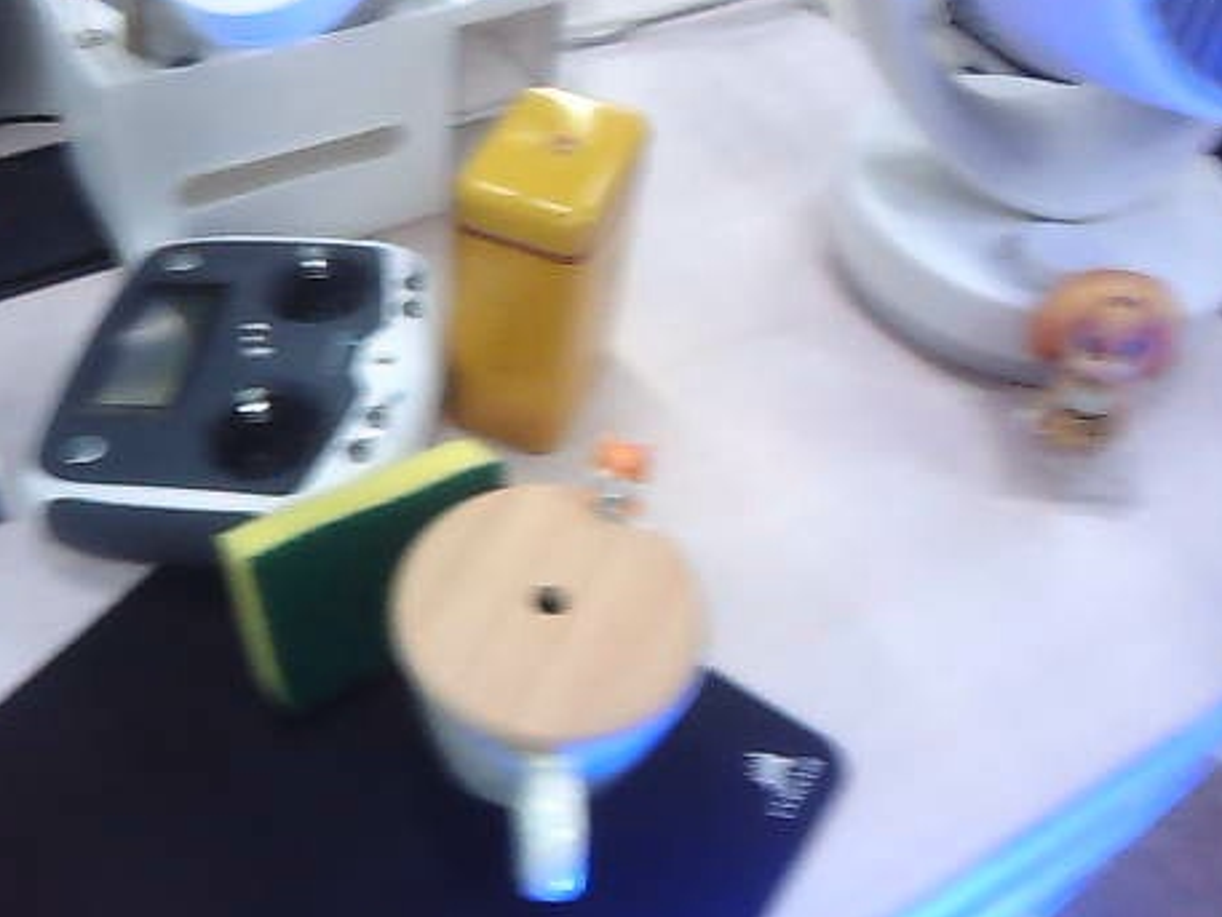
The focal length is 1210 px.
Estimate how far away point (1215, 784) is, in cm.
127.3
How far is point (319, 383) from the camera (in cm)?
49.7
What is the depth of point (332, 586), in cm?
43.8
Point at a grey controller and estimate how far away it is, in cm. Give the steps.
Position in the image: (244, 380)
Opposite edges: (57, 399), (437, 399)
Size in pixels = 437 - 57 = 380 px
Actual size ≈ 15.8 cm
Depth = focal length · actual size / size in pixels = 1210 · 15.8 / 380 = 50.3 cm
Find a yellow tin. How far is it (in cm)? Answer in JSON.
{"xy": [544, 263], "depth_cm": 47.2}
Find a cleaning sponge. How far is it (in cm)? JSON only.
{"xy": [351, 568], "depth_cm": 43.8}
